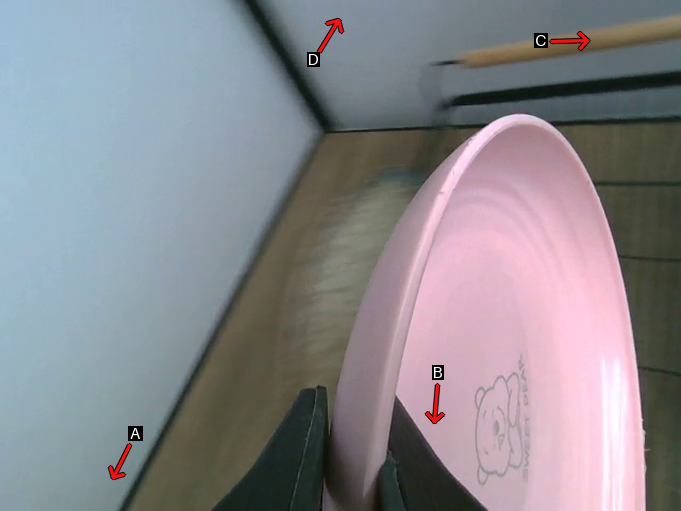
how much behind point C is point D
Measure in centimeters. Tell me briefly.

About 26.9 cm further away.

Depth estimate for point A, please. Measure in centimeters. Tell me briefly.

That's 58.4 cm.

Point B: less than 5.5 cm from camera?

No.

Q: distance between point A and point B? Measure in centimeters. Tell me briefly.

~63.8 cm

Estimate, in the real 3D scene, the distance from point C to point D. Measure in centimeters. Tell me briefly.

Roughly 39.8 cm in a straight line.

